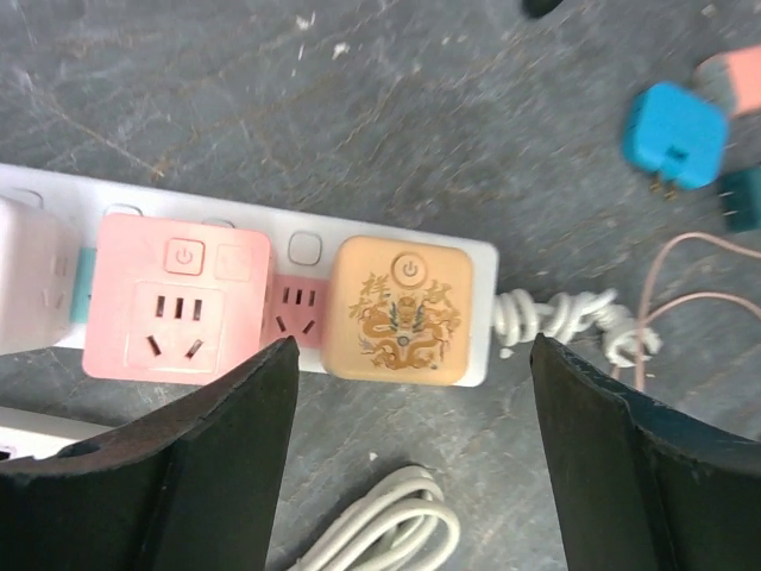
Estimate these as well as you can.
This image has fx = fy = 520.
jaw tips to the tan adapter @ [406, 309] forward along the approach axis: 4.2 cm
